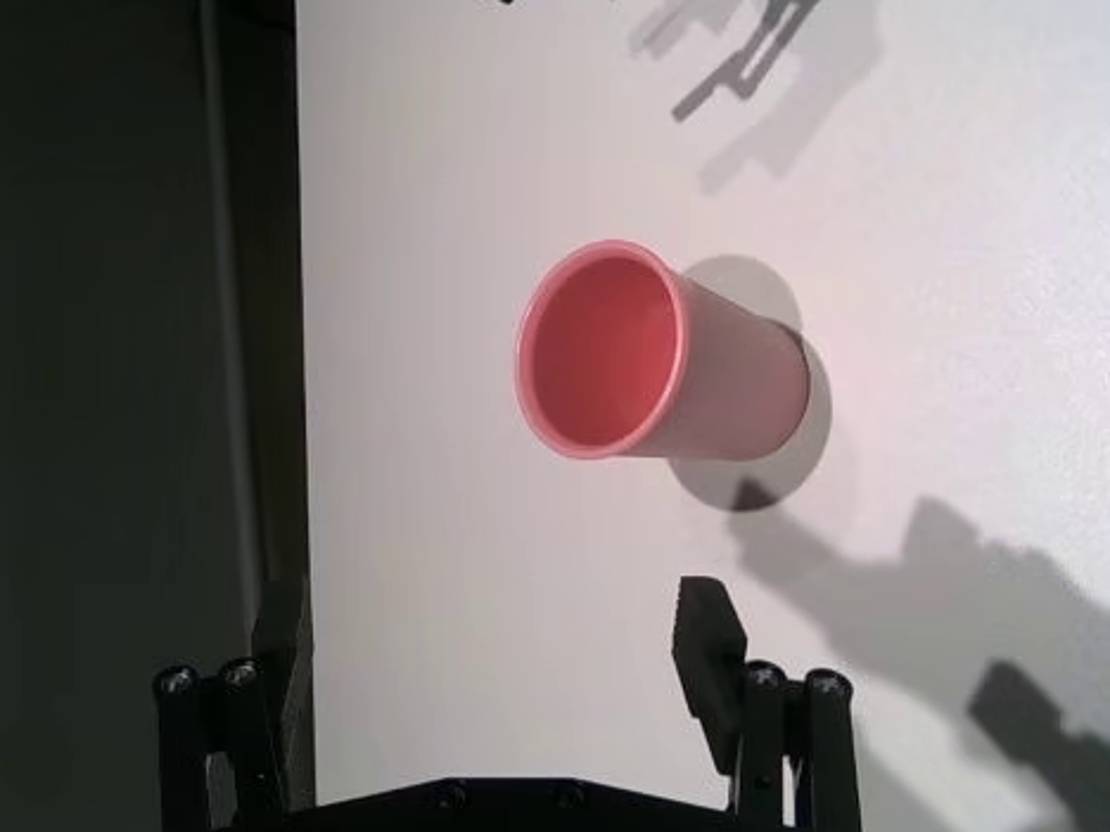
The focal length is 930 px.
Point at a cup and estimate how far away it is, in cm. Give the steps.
Location: (639, 363)
Endpoints: (518, 349), (800, 349)
Span in the image = 800 - 518 = 282 px
Real span: about 9.6 cm
Depth = focal length * real span / span in the image = 930 * 9.6 / 282 = 31.7 cm
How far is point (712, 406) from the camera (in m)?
0.28
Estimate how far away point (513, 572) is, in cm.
40.8
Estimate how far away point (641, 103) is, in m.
0.40
